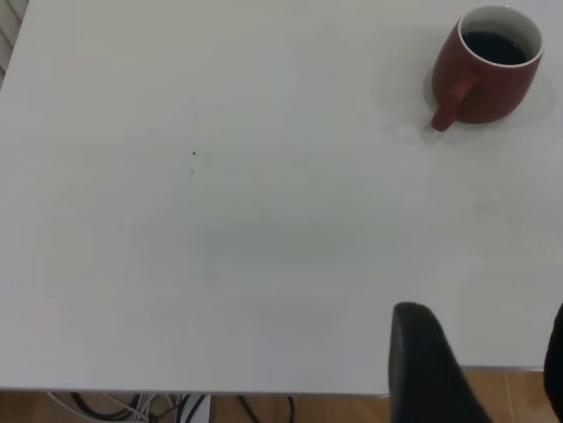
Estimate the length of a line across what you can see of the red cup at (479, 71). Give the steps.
True span ≈ 9.1 cm
Edge pixels: (440, 52), (525, 94)
Span in pixels = √((525 − 440)² + (94 − 52)²) = 95 px
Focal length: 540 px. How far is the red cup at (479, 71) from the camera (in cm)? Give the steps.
Distance from the camera = focal length × true span ÷ span in pixels = 540 × 9.1 ÷ 95 = 51.7 cm
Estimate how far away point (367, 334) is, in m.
0.477
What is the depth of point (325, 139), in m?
0.560
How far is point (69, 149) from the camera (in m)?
0.558
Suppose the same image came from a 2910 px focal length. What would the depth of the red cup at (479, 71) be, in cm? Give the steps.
Distance from the camera = focal length × true span ÷ span in pixels = 2910 × 9.1 ÷ 95 = 278.7 cm
